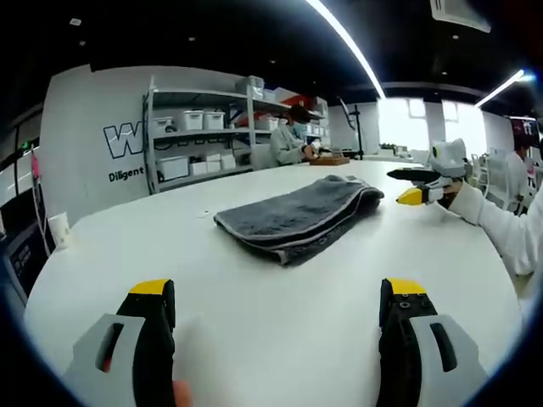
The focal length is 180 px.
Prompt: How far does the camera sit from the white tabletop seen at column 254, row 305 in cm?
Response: approx. 13.8 cm

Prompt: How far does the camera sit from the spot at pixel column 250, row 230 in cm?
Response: approx. 22.9 cm

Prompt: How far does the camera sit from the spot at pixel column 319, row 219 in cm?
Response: approx. 24.4 cm

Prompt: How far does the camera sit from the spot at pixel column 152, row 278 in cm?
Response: approx. 16.7 cm

